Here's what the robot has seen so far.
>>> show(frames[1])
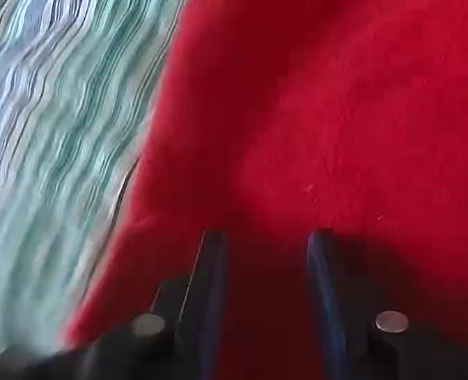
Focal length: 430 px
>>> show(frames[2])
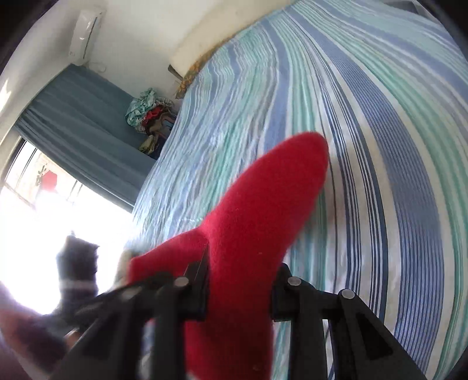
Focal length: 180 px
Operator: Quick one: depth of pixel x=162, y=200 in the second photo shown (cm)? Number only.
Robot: 66.6
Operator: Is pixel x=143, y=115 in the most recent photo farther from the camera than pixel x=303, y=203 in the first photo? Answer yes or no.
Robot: yes
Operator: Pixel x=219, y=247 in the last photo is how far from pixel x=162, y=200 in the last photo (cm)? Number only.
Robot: 64.0
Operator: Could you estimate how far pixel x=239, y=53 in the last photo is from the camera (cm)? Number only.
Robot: 87.6
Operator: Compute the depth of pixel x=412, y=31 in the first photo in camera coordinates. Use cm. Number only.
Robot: 13.2
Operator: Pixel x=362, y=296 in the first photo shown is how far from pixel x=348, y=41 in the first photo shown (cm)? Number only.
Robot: 10.1
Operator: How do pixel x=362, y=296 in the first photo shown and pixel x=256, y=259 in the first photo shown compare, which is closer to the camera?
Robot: pixel x=362, y=296 in the first photo shown
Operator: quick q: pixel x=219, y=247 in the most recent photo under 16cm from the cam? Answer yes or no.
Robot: yes
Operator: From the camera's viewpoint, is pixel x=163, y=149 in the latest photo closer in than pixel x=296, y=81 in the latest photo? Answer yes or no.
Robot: no
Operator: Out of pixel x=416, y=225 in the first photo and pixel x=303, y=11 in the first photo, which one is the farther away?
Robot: pixel x=303, y=11 in the first photo
